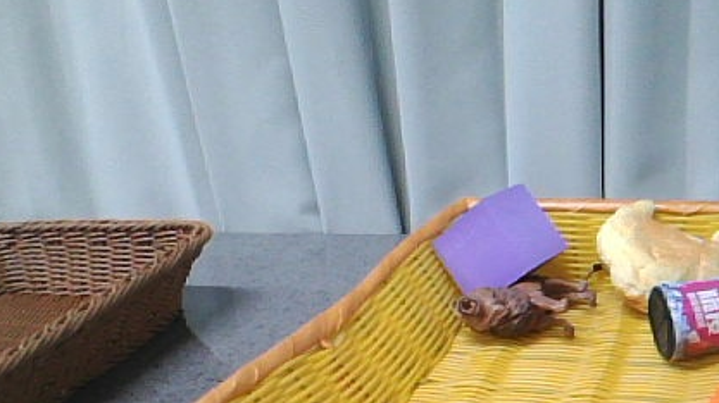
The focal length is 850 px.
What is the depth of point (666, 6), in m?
0.684
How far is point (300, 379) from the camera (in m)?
0.448
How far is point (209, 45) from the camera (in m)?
0.797
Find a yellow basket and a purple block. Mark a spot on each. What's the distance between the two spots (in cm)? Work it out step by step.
Yellow basket: pixel (373, 395), depth ≈ 48.9 cm
Purple block: pixel (504, 236), depth ≈ 58.7 cm
Difference in the image plane ≈ 12.9 cm
Depth difference = 58.7 - 48.9 = 9.8 cm
Total distance = √(difference in the image plane² + depth difference²) = √(12.9² + 9.8²) = 16.2 cm
